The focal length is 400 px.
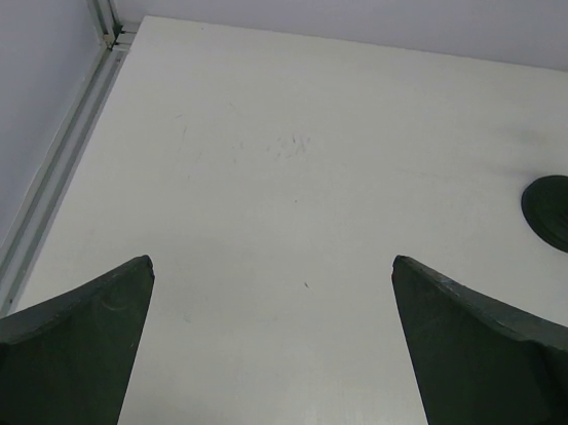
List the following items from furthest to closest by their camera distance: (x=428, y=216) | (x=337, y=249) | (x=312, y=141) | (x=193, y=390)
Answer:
(x=312, y=141) > (x=428, y=216) > (x=337, y=249) > (x=193, y=390)

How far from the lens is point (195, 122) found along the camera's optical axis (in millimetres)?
543

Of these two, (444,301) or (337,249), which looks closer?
(444,301)

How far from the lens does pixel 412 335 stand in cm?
12.9

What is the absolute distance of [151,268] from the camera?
0.483ft

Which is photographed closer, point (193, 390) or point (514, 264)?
point (193, 390)

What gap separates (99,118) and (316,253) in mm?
342

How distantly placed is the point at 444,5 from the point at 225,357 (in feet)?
1.879

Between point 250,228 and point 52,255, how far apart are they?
21.7 cm

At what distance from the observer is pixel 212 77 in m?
0.590

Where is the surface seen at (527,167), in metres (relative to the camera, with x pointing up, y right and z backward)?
(0.061, 0.331, -0.550)

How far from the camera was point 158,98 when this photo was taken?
0.561 metres

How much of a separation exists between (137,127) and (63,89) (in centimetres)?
14.8

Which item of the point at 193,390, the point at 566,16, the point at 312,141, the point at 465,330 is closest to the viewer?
the point at 465,330

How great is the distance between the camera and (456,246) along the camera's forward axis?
0.476 m

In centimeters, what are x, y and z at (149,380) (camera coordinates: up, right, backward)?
(-15.8, -12.7, -37.3)

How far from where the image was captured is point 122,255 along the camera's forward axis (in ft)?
1.429

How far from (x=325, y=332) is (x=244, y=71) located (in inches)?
15.61

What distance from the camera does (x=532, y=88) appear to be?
2.087ft

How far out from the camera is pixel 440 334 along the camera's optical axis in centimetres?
10.8

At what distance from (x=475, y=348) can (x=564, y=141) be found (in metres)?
0.624

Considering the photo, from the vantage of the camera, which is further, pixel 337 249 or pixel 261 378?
pixel 337 249

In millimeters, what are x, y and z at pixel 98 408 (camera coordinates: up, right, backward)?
(-51, -48, -102)
